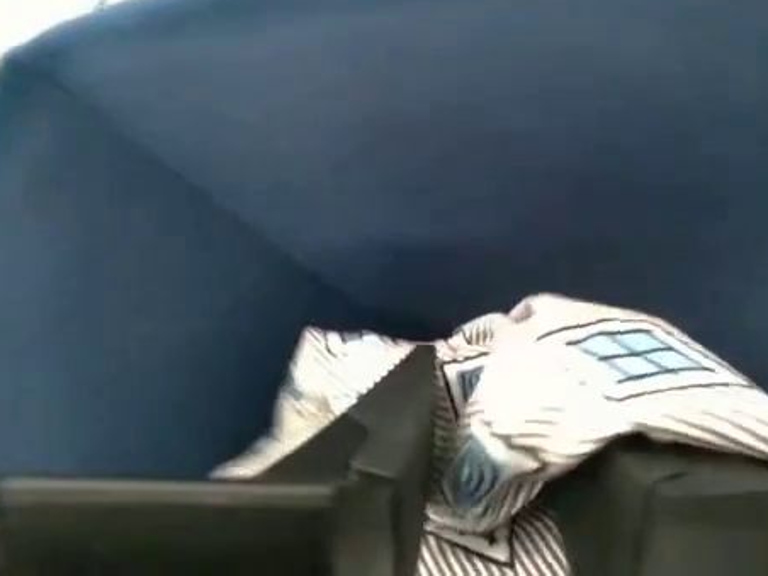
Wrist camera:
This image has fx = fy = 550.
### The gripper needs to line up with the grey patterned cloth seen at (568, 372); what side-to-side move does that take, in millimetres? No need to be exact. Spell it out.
ten millimetres right

